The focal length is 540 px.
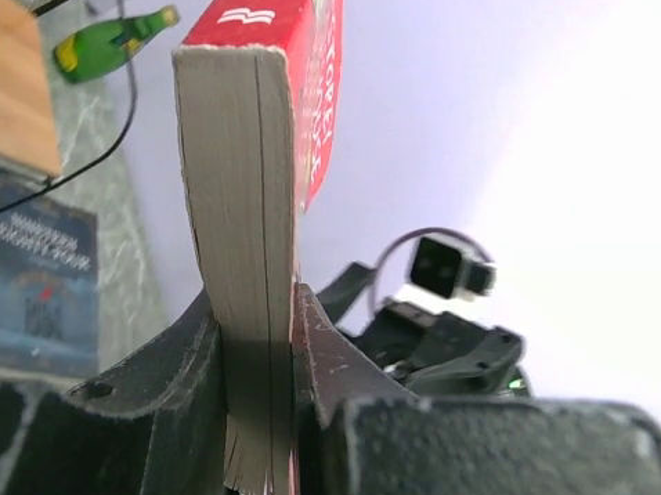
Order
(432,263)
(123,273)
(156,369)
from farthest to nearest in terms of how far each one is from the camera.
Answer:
1. (123,273)
2. (432,263)
3. (156,369)

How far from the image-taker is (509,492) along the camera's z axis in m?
0.032

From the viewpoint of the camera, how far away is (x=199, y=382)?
3.32 inches

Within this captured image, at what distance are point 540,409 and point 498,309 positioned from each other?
790 millimetres

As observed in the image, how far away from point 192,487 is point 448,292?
0.353m

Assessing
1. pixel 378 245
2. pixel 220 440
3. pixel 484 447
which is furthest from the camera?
pixel 378 245

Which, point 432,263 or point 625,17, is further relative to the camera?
point 625,17

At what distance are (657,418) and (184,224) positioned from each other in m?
0.727

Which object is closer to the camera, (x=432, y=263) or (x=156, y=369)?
(x=156, y=369)

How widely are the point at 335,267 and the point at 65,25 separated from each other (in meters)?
0.555

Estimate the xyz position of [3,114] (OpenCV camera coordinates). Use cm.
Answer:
(-22.5, -9.2, 35.0)

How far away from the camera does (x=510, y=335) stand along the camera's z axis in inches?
14.32

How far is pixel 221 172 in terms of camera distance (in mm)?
84

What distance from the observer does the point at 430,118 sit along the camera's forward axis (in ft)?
2.643

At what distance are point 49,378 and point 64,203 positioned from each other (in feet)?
0.698

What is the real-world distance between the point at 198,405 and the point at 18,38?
425 mm

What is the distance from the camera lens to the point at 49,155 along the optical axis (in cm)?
38.4

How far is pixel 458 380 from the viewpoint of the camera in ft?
1.070

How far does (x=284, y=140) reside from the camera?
8.0cm

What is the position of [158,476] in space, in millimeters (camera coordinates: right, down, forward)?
(-19, 26, 60)

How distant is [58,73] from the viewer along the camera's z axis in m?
0.732

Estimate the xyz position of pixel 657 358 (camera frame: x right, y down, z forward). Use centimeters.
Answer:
(43.0, 14.6, 75.0)

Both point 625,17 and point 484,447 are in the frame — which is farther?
point 625,17
